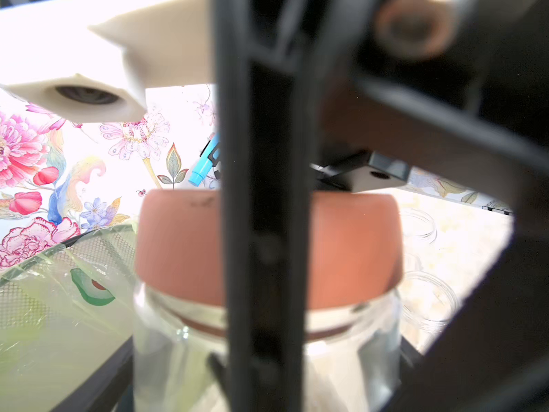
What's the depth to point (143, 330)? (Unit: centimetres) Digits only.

6.0

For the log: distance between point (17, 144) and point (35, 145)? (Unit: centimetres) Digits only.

2.2

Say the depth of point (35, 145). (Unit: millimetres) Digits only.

387

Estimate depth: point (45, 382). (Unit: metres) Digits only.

0.246

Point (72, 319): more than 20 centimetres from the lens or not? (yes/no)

yes

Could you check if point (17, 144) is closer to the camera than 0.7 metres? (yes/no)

yes

